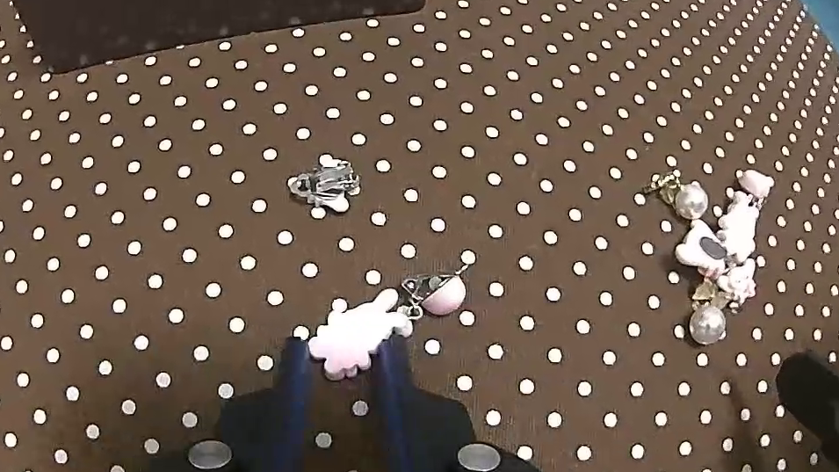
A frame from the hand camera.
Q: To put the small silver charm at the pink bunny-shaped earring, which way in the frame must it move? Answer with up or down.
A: down
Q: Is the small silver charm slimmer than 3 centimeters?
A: Yep.
